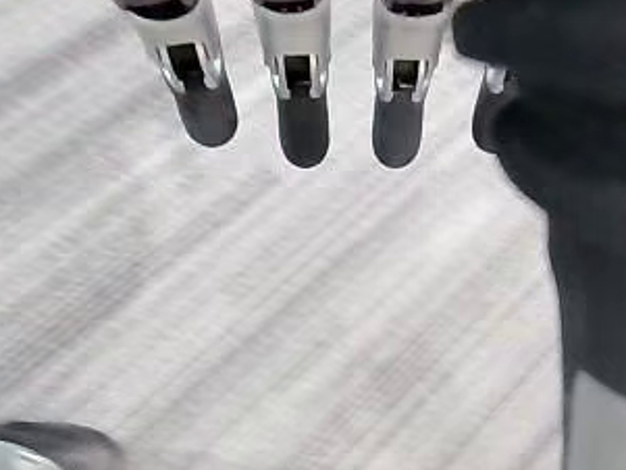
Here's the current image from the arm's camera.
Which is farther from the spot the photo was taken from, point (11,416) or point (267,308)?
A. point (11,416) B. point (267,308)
B. point (267,308)
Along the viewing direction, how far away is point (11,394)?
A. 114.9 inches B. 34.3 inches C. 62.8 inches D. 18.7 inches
D. 18.7 inches
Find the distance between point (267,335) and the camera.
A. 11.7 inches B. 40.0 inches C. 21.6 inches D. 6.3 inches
C. 21.6 inches
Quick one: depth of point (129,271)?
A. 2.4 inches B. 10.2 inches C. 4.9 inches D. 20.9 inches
D. 20.9 inches
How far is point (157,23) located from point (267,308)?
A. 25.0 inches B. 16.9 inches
B. 16.9 inches
